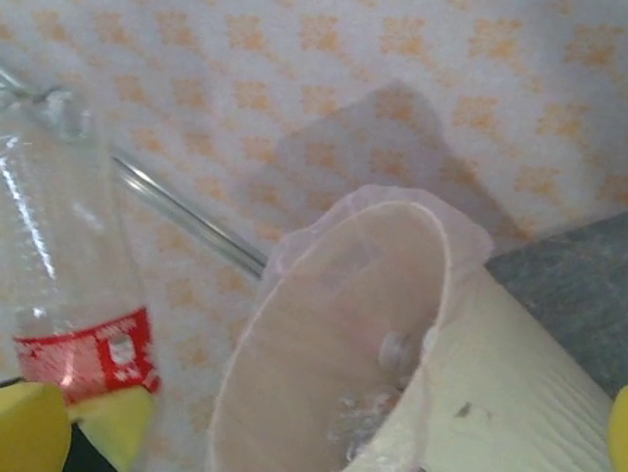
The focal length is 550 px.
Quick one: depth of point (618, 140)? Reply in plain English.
Along the camera's viewing axis, point (618, 140) is 580 mm out.
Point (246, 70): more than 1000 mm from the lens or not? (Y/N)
N
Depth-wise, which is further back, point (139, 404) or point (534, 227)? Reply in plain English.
For point (139, 404) versus point (534, 227), the deeper object is point (534, 227).
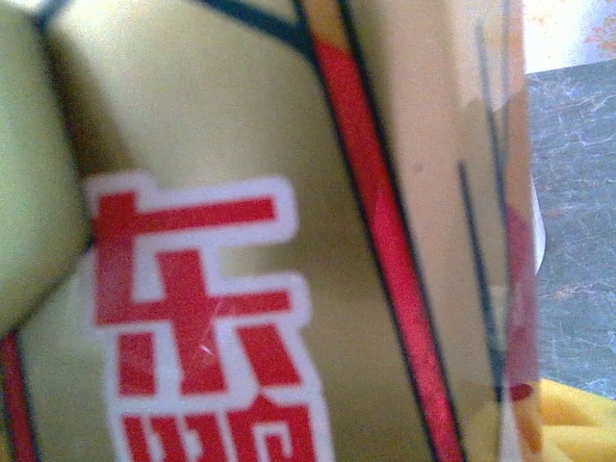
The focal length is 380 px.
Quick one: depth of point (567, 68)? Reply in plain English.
Along the camera's viewing axis, point (567, 68) is 526 mm out.
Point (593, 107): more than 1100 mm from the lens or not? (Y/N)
N
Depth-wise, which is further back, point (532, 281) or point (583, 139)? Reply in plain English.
For point (532, 281) versus point (583, 139), the deeper object is point (583, 139).
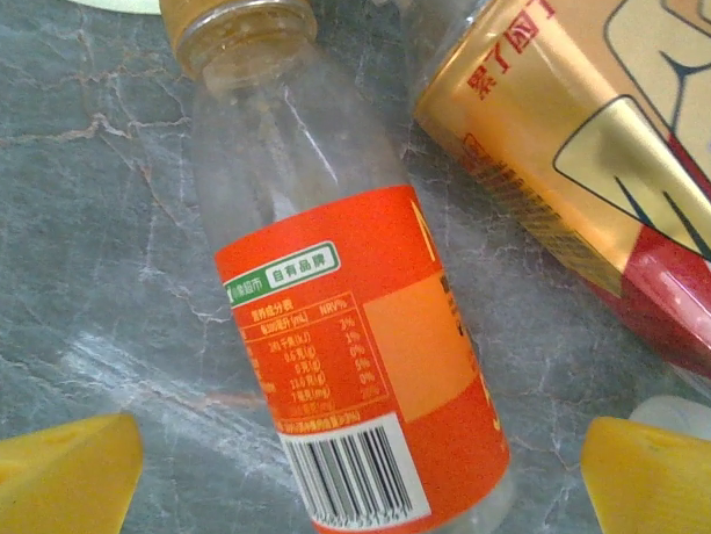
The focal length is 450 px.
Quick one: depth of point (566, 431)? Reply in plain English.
Along the camera's viewing axis, point (566, 431) is 161 mm out.
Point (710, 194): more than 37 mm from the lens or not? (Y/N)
Y
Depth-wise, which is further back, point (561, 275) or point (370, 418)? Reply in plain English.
For point (561, 275) versus point (370, 418), the deeper object is point (561, 275).
